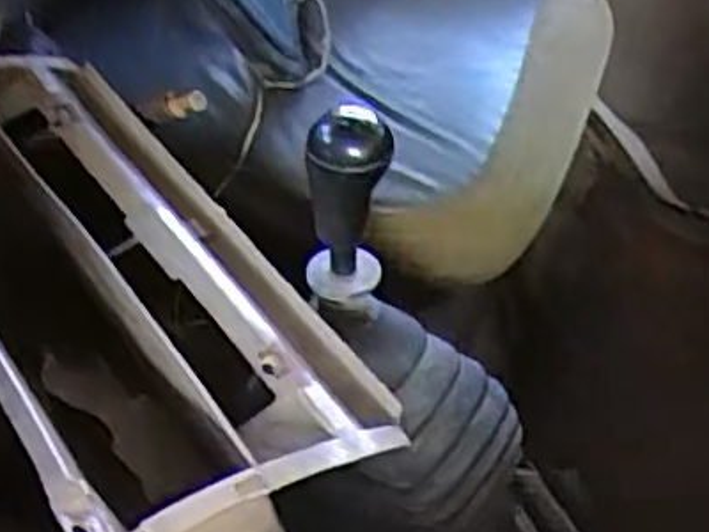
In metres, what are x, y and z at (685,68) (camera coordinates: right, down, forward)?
(0.348, -0.208, 1.139)

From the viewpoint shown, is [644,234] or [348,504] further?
[644,234]

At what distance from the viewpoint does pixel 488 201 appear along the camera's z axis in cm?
70.3

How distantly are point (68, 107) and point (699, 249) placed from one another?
811 mm

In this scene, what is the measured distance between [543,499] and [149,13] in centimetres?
47.9

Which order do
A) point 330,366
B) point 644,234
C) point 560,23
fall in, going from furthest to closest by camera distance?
point 644,234
point 560,23
point 330,366

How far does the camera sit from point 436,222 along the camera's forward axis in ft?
2.30

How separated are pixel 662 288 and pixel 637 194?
0.11m

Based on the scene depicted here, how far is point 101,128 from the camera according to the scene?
689 millimetres

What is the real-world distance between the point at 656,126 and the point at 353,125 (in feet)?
2.67

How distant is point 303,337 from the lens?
588 mm

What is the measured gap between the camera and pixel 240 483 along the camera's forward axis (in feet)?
1.59

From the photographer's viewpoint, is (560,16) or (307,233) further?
(560,16)

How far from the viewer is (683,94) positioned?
119.8 cm

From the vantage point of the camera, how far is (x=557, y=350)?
50.65 inches

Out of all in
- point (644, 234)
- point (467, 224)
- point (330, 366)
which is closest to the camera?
point (330, 366)

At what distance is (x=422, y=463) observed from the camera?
2.103 feet

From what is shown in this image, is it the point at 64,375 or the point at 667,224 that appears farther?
the point at 667,224

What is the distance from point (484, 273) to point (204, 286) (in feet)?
0.84

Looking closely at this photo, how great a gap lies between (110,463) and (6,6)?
0.35 m

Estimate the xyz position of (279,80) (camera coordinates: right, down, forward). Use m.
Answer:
(-0.055, -0.134, 0.767)

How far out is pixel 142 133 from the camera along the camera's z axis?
0.68 m

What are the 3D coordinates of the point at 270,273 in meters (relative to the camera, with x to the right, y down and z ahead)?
(-0.049, 0.005, 0.614)
